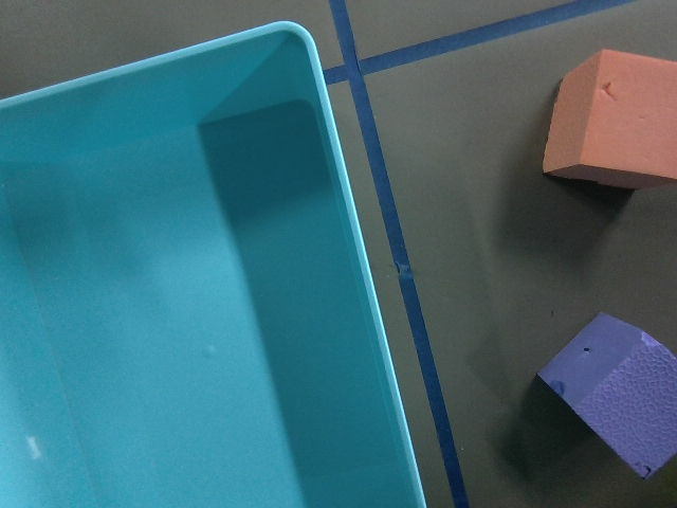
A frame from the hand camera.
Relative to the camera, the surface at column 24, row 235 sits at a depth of 0.339 meters.
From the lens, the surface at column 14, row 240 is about 0.337 meters away.
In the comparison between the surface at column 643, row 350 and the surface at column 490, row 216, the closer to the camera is the surface at column 643, row 350.
